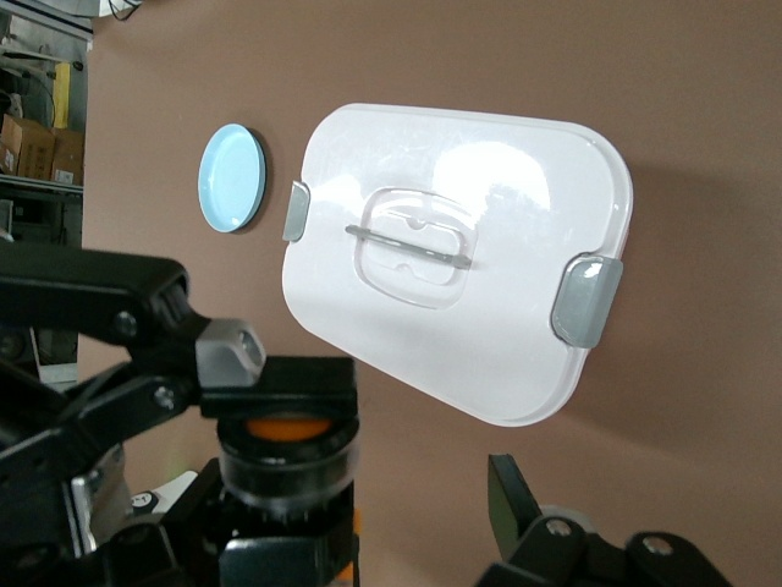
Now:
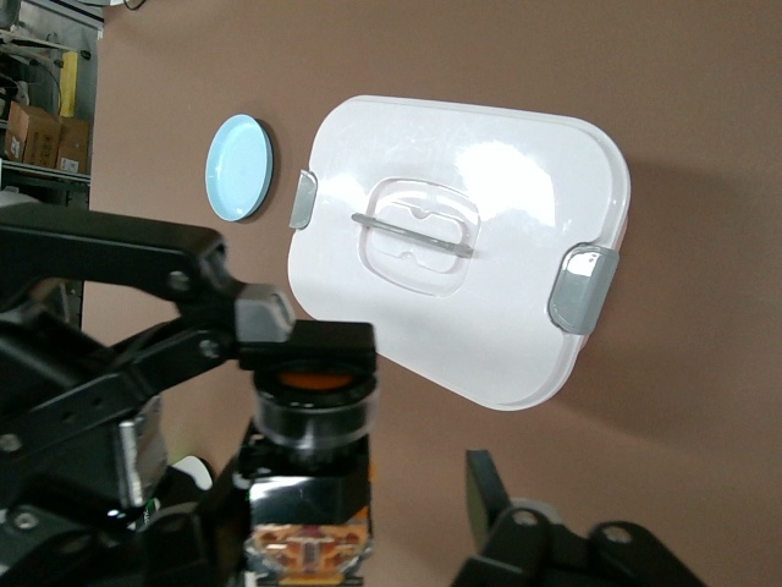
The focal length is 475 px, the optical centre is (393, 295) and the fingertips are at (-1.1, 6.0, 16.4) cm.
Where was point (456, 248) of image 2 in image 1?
[454, 260]
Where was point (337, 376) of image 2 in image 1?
[314, 422]
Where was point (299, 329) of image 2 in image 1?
[270, 369]
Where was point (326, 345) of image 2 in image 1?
[300, 388]
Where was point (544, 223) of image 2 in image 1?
[544, 232]
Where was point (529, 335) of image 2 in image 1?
[532, 348]
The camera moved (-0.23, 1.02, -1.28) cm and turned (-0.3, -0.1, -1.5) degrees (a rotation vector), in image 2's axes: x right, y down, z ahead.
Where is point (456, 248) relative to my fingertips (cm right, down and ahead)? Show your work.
Match in image 1: (454, 260)
Lens distortion: small
Corrected for the turn = (454, 260) rotated by (0.3, 0.1, 1.5) degrees = (456, 259)
Disparity in y = 259 - 248 = 11 px
Pixels from centre = 259 - 295 = -36 px
Depth = (focal length * move down - pixels from centre * move ahead) / disparity = (475 * 1.02 - (-36) * (-1.28)) / 11 = (484.5 - 46.08) / 11 = 438.42 / 11 = 39.9 cm
Right of the camera = (x - centre x) * depth / focal length = (456 - 393) * 39.9 / 475 = 5.3 cm
Down from the camera = (y - centre y) * depth / focal length = (248 - 295) * 39.9 / 475 = -3.9 cm
From the fingertips = (right, down, depth) - fingertips = (5.3, -3.9, 39.9) - (-1.1, 6.0, 16.4) = (6.4, -9.9, 23.5) cm
Between the fingers? no
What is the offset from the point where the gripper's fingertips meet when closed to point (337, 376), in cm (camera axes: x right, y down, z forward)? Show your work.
Match in image 1: (314, 422)
Lens distortion: small
Corrected for the turn = (314, 422) rotated by (0.3, 0.1, 1.5) degrees = (312, 417)
Disparity in y = 417 - 376 = 41 px
Pixels from centre = 417 - 295 = 122 px
Depth = (focal length * move down - pixels from centre * move ahead) / disparity = (475 * 1.02 - 122 * (-1.28)) / 41 = (484.5 - (-156.16)) / 41 = 640.66 / 41 = 15.6 cm
Right of the camera = (x - centre x) * depth / focal length = (337 - 393) * 15.6 / 475 = -1.8 cm
Down from the camera = (y - centre y) * depth / focal length = (376 - 295) * 15.6 / 475 = 2.7 cm
From the fingertips = (right, down, depth) - fingertips = (-1.8, 2.7, 15.6) - (-1.1, 6.0, 16.4) = (-0.7, -3.3, -0.8) cm
Between the fingers? no
